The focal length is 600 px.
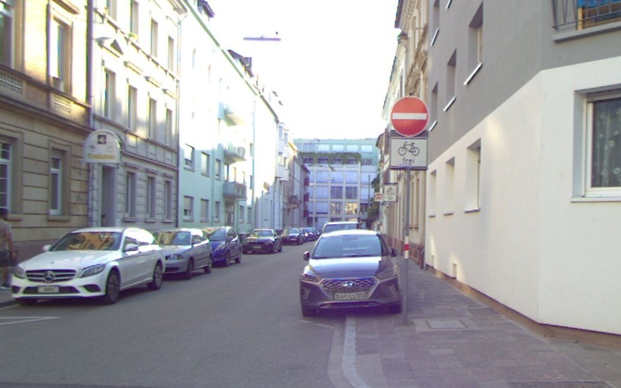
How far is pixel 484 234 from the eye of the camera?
10695 millimetres

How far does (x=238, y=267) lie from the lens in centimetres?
2003

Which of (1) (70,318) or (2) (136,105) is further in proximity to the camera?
(2) (136,105)

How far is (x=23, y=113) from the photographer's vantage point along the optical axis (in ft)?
58.8

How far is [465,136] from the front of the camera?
1260cm

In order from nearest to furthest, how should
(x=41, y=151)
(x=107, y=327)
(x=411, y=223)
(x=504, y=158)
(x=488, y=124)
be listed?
(x=107, y=327)
(x=504, y=158)
(x=488, y=124)
(x=41, y=151)
(x=411, y=223)

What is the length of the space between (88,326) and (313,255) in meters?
3.71

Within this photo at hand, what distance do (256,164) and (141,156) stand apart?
3113 cm

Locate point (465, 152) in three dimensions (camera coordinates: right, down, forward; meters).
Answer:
(3.42, -0.87, 13.16)

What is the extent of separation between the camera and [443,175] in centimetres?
1627

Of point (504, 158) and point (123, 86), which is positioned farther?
point (123, 86)

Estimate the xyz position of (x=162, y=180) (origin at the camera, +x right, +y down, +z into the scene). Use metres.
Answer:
(-7.43, -0.60, 31.31)

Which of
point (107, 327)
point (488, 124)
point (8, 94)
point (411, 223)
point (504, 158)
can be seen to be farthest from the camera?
point (411, 223)

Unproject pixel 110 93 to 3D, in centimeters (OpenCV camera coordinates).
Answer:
(-757, -366, 2396)

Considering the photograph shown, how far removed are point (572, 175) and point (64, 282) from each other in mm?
8861

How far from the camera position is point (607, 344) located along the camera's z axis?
6.88 metres

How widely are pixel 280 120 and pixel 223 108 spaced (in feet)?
90.7

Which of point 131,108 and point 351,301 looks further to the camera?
point 131,108

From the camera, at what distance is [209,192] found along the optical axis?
40.1 m

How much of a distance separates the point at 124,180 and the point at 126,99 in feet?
10.7

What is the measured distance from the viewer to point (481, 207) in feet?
36.0

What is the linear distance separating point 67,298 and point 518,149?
898cm

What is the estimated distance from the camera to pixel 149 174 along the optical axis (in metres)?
28.9
